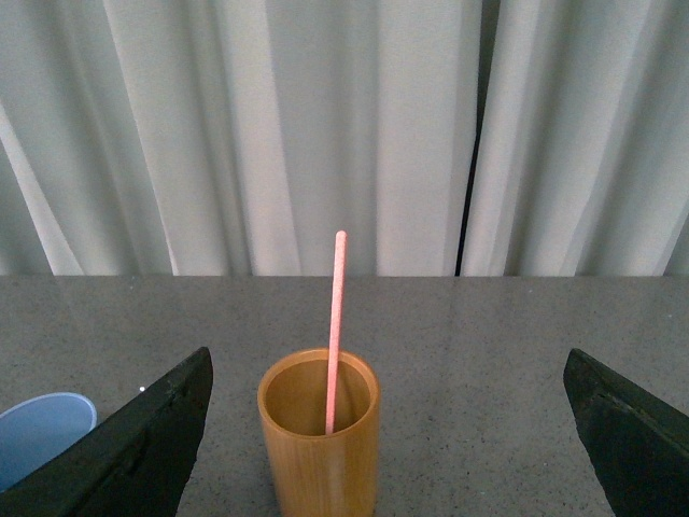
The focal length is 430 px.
1. Depth check: is the spot at pixel [116, 307] in front of the spot at pixel [245, 421] from the camera's point of view?
no
2. does the spot at pixel [445, 323] exceed 91 centimeters in distance from the camera
no
3. Give me the depth of the spot at pixel [457, 107]. Use centimeters.
52.0
4. Is the spot at pixel [111, 40] more than 90 centimeters from where the picture was taken?
no
5. How far away from the viewer does the spot at pixel [458, 195] sit in centimeters?
59.5
6. Along the viewing direction, how far away is the spot at pixel [530, 336] in centimeters?
52.9
